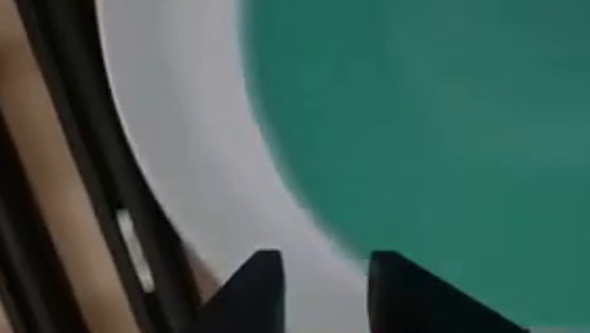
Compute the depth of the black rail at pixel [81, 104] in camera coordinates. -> 23.9cm, roughly.
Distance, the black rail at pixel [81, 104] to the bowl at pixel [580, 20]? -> Just about 16.5cm.
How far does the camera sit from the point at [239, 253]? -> 23.1cm.
